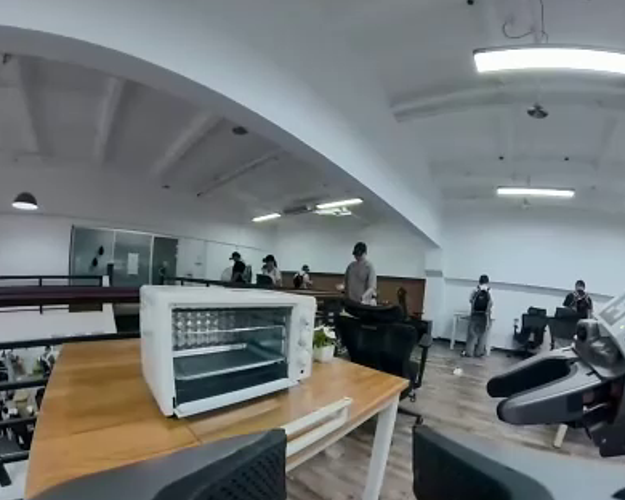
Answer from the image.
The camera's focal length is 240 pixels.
delta depth point [262, 117] vs point [380, 406] in metres? Answer: 1.10 meters
delta depth point [471, 359] vs point [359, 449] in metres? Answer: 2.05 meters
delta depth point [561, 439] vs point [254, 387] in metres? Answer: 0.30 meters
For this image, determine the depth of point [528, 257]. I need it in metres. Answer: 3.61 meters
